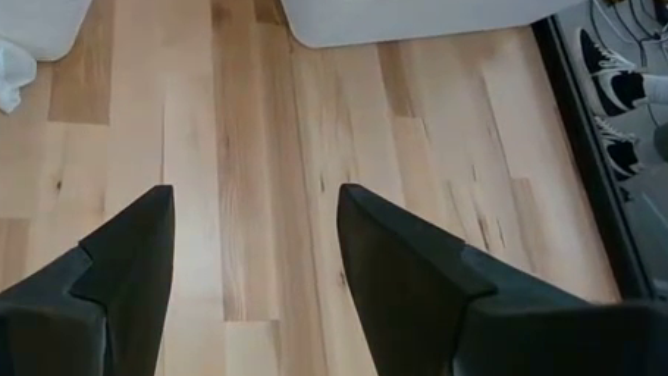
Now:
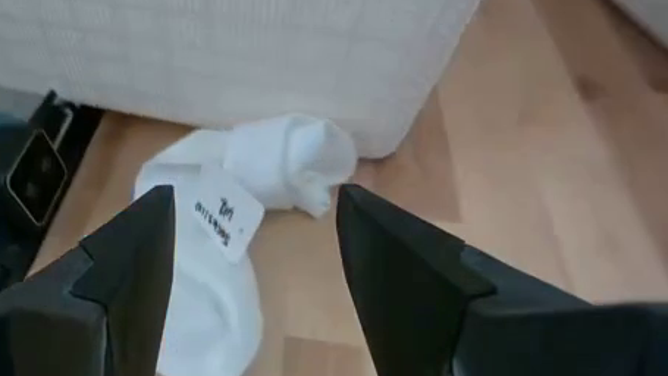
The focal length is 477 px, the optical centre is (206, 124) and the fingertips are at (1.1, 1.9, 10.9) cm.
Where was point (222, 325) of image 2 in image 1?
out of view
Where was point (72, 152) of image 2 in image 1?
out of view
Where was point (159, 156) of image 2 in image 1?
out of view
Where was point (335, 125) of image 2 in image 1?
[13, 46]
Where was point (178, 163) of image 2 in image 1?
out of view
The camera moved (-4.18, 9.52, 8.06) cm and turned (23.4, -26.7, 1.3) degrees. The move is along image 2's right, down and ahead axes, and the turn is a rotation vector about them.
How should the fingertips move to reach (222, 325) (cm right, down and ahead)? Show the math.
Match in image 1: out of view, so can't triangulate
Depth by eye: about 22.3 cm
Right of the camera = (x - centre x) * depth / focal length = (222 - 206) * 22.3 / 477 = 0.7 cm
Down from the camera = (y - centre y) * depth / focal length = (325 - 124) * 22.3 / 477 = 9.4 cm
From the fingertips = (right, down, depth) - fingertips = (0.7, 9.4, 22.3) - (1.1, 1.9, 10.9) = (-0.4, 7.5, 11.4) cm
Would the fingertips close on that exact spot? no
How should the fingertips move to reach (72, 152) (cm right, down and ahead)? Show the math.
Match in image 1: out of view, so can't triangulate
Depth by eye: about 31.3 cm
Right of the camera = (x - centre x) * depth / focal length = (72 - 206) * 31.3 / 477 = -8.8 cm
Down from the camera = (y - centre y) * depth / focal length = (152 - 124) * 31.3 / 477 = 1.8 cm
From the fingertips = (right, down, depth) - fingertips = (-8.8, 1.8, 31.3) - (1.1, 1.9, 10.9) = (-9.9, -0.1, 20.4) cm
Would the fingertips close on that exact spot? no
